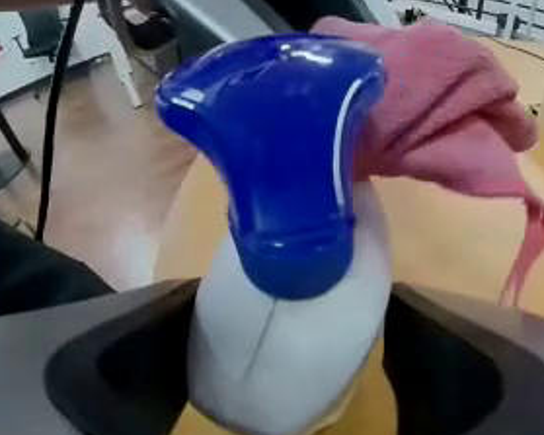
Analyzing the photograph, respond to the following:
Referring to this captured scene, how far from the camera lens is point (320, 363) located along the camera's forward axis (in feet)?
0.24

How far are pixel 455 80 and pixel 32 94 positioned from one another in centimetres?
434.9

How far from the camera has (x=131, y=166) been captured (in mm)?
1712

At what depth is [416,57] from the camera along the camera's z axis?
6.2 cm

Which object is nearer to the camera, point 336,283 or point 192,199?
point 336,283

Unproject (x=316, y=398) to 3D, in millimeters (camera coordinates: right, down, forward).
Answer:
(11, 49, 77)

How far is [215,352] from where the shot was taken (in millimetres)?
82

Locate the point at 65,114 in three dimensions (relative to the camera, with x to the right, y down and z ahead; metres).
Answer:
(-1.959, -0.856, 2.368)

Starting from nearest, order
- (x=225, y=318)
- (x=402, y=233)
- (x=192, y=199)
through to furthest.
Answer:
(x=225, y=318)
(x=402, y=233)
(x=192, y=199)

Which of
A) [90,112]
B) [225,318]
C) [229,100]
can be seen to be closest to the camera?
[229,100]

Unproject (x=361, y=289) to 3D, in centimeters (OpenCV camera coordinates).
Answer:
(2.2, 1.9, 7.4)

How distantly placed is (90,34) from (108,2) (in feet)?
13.18

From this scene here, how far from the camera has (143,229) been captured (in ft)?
4.58

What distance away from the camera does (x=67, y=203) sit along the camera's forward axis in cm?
158.1

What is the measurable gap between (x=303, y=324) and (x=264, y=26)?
0.286ft

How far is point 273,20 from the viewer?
8.1cm

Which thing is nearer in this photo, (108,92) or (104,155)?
(104,155)

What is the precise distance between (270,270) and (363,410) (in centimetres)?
15.7

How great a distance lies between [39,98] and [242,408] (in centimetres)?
401.9

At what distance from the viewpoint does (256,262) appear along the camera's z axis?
0.07 meters

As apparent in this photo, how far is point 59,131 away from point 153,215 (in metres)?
1.55

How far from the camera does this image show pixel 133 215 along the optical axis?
1461 millimetres

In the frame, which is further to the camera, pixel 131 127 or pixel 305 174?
pixel 131 127
